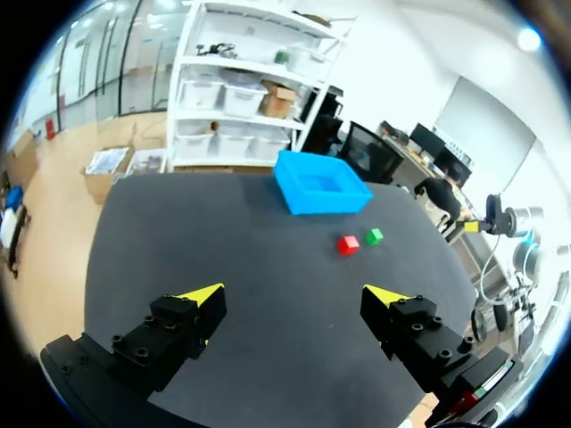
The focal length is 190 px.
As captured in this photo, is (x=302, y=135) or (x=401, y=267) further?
(x=302, y=135)

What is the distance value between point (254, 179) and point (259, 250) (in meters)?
0.209

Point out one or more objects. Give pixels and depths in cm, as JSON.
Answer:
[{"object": "red cube", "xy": [347, 244], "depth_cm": 37.8}]

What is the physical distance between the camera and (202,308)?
7.7cm

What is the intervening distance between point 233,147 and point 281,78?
2.804ft

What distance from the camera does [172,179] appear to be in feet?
1.146

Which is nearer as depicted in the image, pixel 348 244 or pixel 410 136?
pixel 348 244

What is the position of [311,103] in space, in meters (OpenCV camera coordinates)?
(0.177, -1.112, 1.583)

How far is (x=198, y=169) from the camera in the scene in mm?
1410

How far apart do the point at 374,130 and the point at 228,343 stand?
9.084ft

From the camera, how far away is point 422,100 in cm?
195.9

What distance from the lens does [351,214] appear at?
0.510m

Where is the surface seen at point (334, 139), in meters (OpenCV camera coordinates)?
(0.423, -0.822, 1.814)

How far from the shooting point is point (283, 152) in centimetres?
46.4

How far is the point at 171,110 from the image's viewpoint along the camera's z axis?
947mm

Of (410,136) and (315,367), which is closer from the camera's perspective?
(315,367)

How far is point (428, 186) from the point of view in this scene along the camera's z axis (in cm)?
146.4

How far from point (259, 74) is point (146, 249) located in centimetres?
151.7
